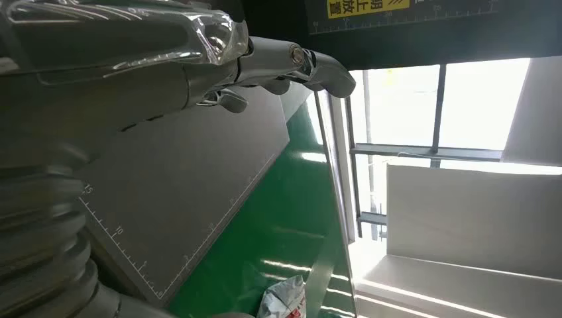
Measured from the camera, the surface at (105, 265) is 22.9 cm away.
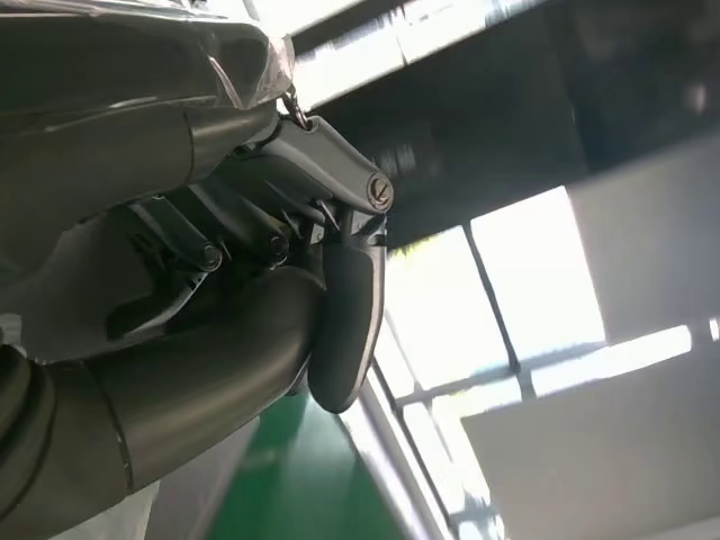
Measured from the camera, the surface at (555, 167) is 36.1 cm away.
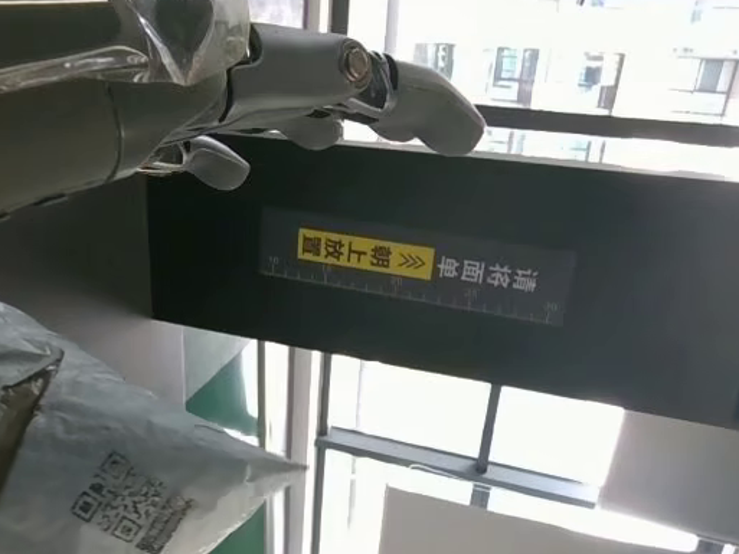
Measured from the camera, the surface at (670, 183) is 33.6 cm away.
